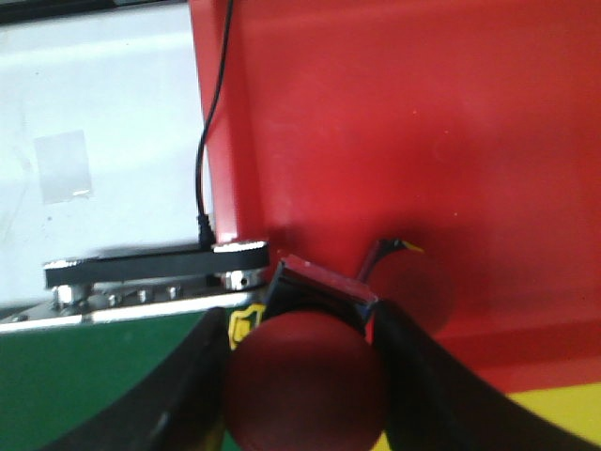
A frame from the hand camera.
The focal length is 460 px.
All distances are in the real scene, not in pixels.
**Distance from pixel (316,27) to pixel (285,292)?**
20.6 cm

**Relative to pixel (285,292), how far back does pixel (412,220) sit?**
15.6 cm

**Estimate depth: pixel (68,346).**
20.7 cm

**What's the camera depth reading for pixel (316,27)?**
27.6 cm

